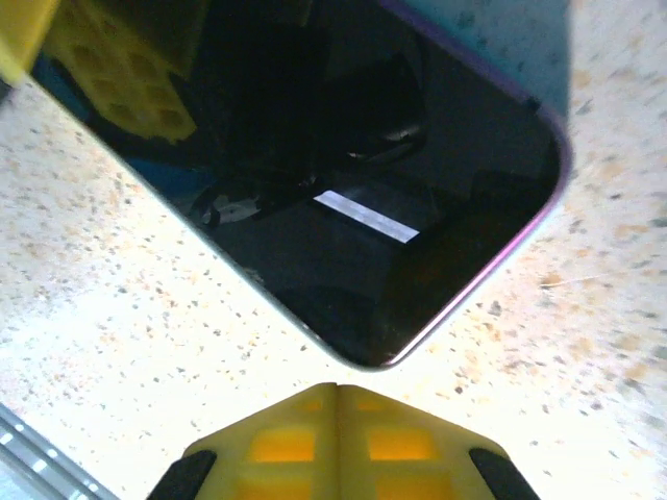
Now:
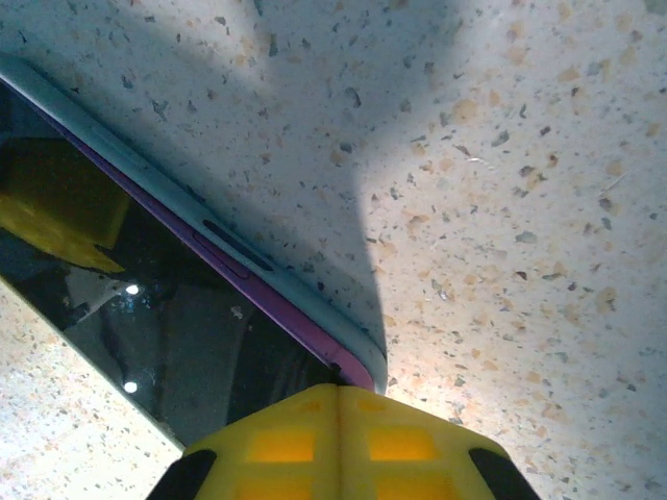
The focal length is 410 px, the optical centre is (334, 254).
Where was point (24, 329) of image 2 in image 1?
[83, 189]
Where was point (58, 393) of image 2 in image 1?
[118, 267]
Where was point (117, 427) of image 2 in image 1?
[183, 301]
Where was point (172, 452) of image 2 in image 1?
[248, 325]
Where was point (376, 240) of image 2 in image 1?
out of view
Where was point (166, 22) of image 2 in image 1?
out of view
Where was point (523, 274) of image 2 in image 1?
out of view
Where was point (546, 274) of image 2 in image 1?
out of view
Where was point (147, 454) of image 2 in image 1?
[217, 332]
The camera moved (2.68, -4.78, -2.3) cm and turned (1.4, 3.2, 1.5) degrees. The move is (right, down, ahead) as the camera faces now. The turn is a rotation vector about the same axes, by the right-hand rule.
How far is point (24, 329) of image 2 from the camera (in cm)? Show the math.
In image 1: (83, 189)
Lens distortion: small
Without the rotation = (83, 189) rotated by (-1.4, -3.2, -1.5) degrees = (50, 204)
Shift in y = 204 − 329 = -125 px
Pixels from centre = 204 − 254 = -50 px
Depth = (focal length × move down − pixels from centre × move ahead) / shift = (410 × (-4.78) − (-50) × (-2.3)) / (-125) = (-1959.8 − 115) / (-125) = -2074.8 / (-125) = 16.6 cm
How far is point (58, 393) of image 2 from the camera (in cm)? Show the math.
In image 1: (118, 267)
Lens distortion: small
Without the rotation = (118, 267) rotated by (-1.4, -3.2, -1.5) degrees = (88, 284)
Shift in y = 284 − 393 = -109 px
Pixels from centre = 284 − 254 = 30 px
Depth = (focal length × move down − pixels from centre × move ahead) / shift = (410 × (-4.78) − 30 × (-2.3)) / (-109) = (-1959.8 − (-69)) / (-109) = -1890.8 / (-109) = 17.3 cm
